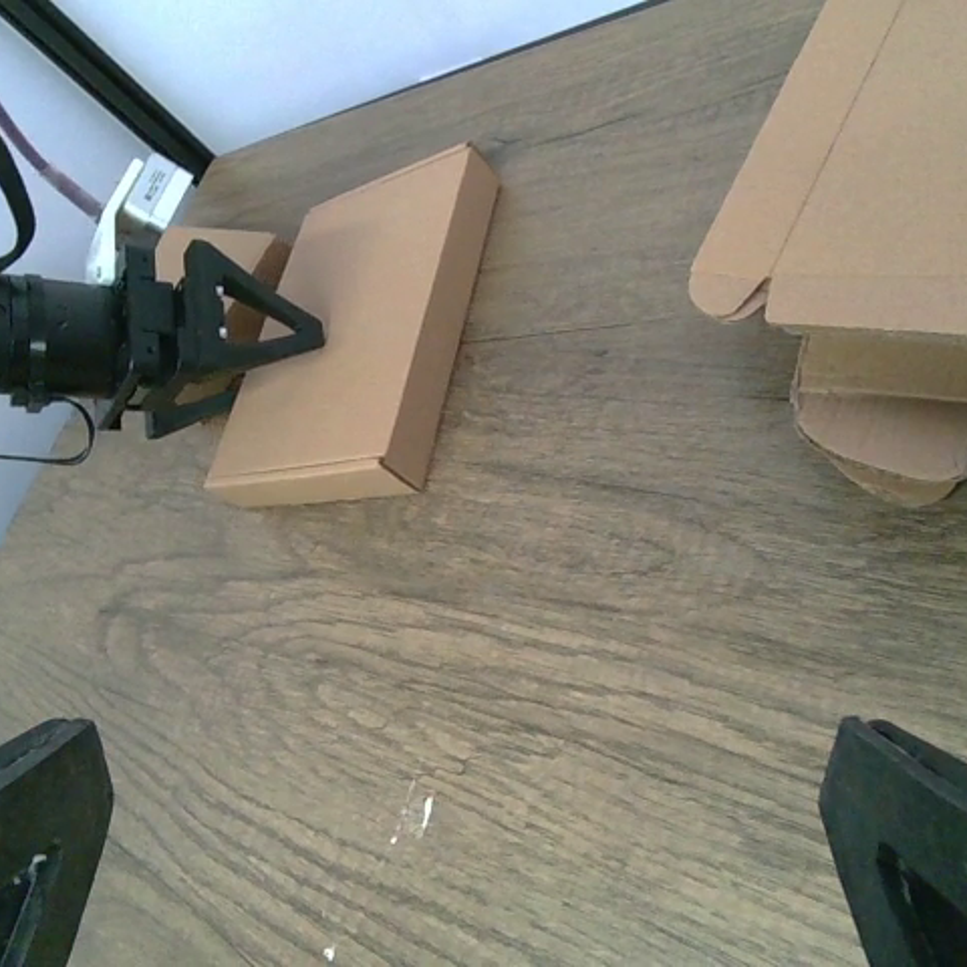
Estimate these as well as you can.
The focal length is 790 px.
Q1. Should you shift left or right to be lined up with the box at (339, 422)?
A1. Left.

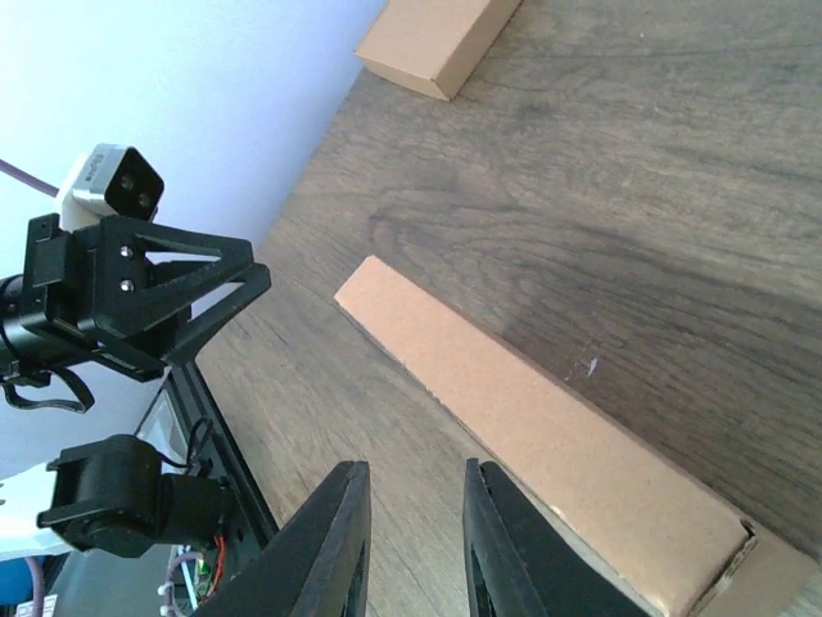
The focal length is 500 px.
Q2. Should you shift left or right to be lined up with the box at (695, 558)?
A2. Right.

